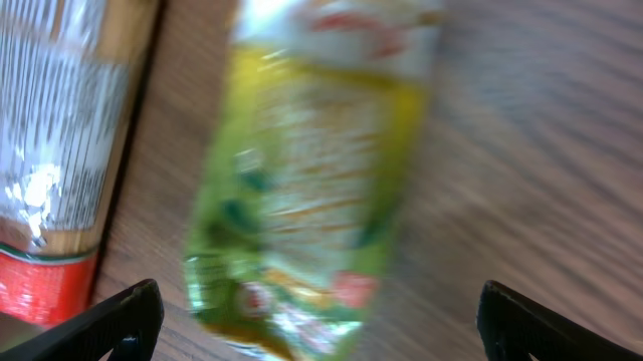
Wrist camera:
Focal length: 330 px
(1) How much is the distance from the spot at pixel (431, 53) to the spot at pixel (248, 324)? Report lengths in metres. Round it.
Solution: Looks like 0.12 metres.
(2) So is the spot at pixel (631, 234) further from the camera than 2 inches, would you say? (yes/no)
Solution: yes
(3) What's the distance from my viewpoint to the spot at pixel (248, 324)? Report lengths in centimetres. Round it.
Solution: Roughly 12 centimetres.
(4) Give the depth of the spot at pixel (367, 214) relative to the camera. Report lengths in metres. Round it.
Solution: About 0.10 metres from the camera.
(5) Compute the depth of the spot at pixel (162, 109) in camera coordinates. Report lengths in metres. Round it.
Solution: The depth is 0.15 metres.
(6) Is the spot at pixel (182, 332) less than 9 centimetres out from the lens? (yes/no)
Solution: no
